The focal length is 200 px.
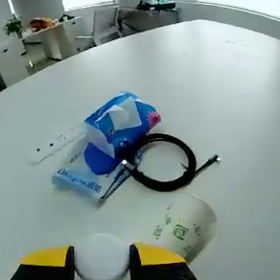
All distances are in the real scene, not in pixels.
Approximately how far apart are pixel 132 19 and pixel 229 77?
84.79 inches

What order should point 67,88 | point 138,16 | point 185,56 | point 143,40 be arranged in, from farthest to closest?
point 138,16 → point 143,40 → point 185,56 → point 67,88

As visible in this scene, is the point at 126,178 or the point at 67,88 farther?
the point at 67,88

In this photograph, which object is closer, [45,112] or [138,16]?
[45,112]

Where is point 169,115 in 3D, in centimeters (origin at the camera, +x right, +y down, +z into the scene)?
(7.2, -5.9, 49.2)

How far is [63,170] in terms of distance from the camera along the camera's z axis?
1.152ft

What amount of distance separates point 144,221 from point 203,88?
0.44m

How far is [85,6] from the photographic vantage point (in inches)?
126.50

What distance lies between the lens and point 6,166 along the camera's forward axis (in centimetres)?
40.2

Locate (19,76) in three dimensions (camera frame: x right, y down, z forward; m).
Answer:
(-1.774, -1.006, 2.580)

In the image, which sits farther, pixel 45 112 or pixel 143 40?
pixel 143 40

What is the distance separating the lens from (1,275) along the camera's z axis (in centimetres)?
21.3

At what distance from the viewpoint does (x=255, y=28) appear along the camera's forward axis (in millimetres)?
1627

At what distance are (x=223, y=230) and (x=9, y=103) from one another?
0.79 meters

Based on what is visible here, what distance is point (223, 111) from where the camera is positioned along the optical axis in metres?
0.49

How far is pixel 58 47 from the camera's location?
3.12 metres

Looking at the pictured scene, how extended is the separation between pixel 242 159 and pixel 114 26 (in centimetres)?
258.0

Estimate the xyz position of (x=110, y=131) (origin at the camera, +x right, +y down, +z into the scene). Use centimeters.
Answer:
(-5.2, -1.4, 35.8)

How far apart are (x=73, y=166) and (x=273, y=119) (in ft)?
1.67

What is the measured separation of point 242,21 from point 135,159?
216.1 centimetres

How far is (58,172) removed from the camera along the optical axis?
13.56 inches

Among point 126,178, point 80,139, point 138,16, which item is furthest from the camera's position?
point 138,16

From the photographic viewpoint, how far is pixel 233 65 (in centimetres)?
72.5
